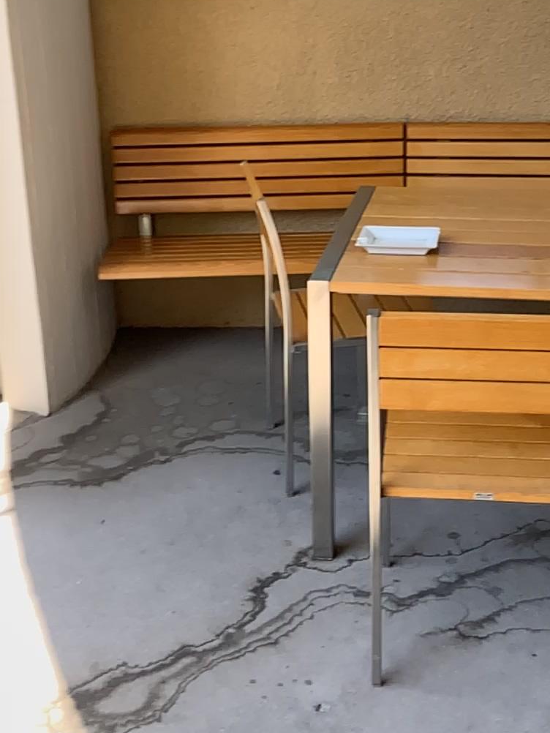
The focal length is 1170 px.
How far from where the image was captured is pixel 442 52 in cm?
403

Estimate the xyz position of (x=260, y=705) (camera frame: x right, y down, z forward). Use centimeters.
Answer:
(-3, 69, 246)

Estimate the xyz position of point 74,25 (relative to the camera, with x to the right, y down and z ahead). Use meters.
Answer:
(-0.65, -1.10, 3.72)

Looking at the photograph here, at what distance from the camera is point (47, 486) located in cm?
336

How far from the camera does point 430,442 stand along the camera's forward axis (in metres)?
2.36

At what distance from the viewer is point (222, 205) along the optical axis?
13.8 feet

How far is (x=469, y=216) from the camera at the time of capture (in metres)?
3.13

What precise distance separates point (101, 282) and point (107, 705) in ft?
5.93

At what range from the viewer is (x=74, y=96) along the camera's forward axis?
3.76 m

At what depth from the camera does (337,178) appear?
13.6ft

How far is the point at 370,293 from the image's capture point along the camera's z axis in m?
2.30

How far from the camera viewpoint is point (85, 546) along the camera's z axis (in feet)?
10.0

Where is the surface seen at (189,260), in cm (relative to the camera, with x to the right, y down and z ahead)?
(-29, -35, 391)
